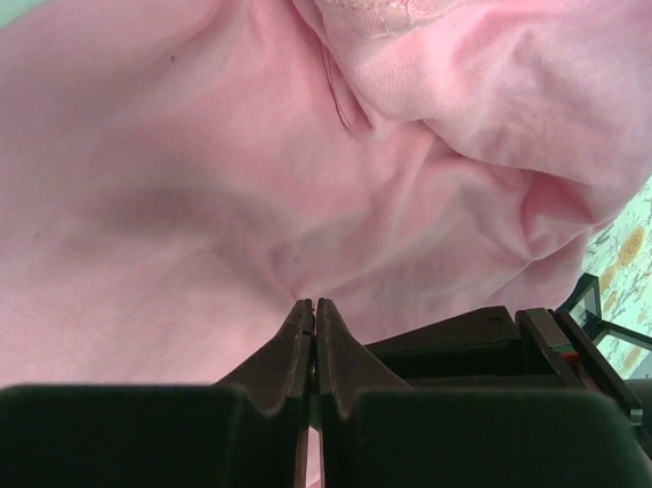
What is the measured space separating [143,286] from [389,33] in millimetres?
119

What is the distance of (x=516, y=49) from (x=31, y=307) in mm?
182

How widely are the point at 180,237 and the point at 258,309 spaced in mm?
51

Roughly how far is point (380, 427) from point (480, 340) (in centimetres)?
13.1

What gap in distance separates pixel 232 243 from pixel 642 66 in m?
0.162

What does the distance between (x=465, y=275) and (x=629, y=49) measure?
139mm

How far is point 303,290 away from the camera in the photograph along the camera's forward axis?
20.7cm

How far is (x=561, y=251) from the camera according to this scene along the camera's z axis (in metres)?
0.272

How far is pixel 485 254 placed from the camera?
262mm

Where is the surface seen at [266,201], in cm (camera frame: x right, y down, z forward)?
(-2.4, -1.7, 17.9)

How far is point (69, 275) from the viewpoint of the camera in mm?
147

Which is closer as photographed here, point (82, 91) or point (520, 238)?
point (82, 91)

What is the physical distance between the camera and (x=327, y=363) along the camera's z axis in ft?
0.297

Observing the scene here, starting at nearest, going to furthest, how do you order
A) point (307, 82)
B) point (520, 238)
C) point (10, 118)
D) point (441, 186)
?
1. point (10, 118)
2. point (307, 82)
3. point (441, 186)
4. point (520, 238)

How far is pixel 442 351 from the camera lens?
0.151m

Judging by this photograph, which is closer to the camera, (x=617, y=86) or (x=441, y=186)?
(x=617, y=86)

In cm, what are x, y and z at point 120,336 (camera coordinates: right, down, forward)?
(-7.7, 3.5, 16.6)

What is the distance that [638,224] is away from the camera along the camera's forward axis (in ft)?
1.298

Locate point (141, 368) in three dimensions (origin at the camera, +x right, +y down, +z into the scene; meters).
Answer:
(-0.073, 0.050, 0.175)

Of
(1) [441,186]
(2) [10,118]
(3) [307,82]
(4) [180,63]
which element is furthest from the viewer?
(1) [441,186]

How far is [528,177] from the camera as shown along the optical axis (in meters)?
0.233

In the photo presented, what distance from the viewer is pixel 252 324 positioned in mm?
198

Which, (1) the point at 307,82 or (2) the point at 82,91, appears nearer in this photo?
(2) the point at 82,91
